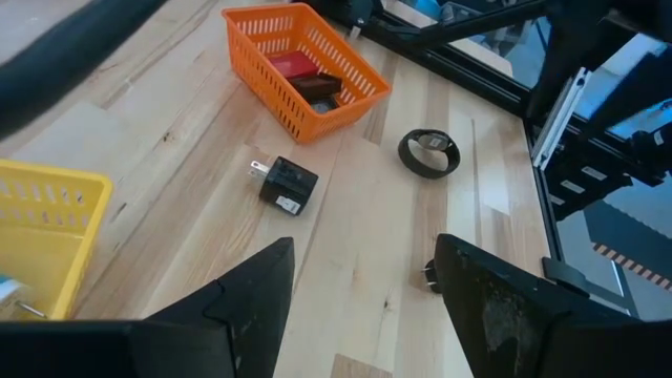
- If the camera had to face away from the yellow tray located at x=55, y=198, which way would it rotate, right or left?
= right
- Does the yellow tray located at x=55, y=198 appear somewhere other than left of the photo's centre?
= no
